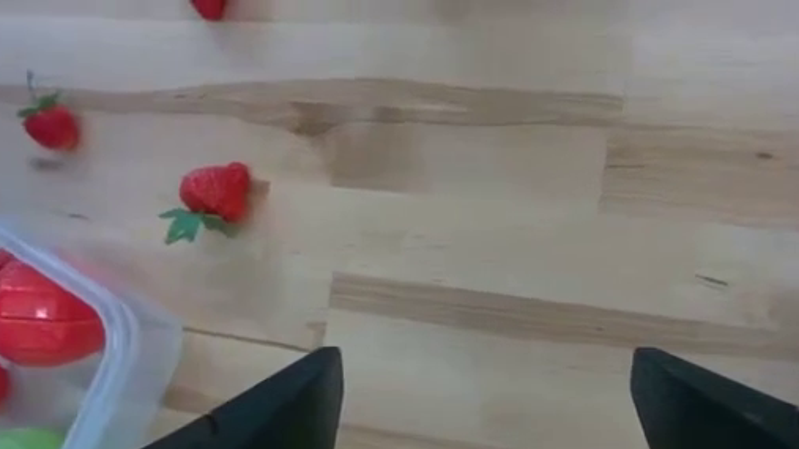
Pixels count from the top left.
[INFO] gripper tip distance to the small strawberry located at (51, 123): 320 millimetres
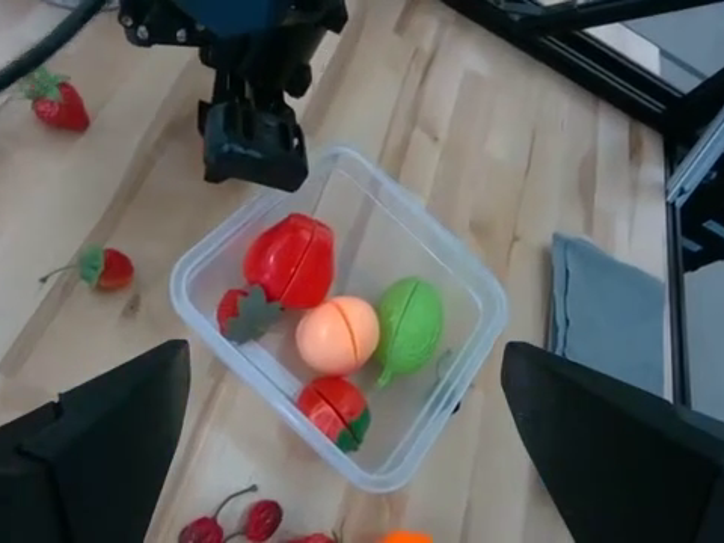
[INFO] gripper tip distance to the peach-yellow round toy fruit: 183 millimetres
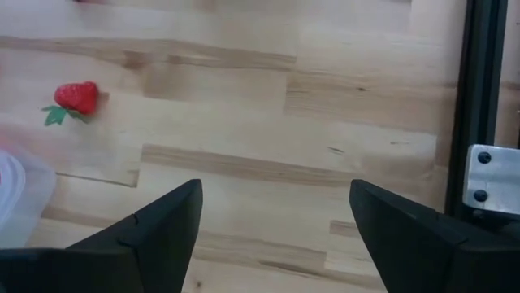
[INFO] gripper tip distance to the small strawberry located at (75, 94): 229 millimetres
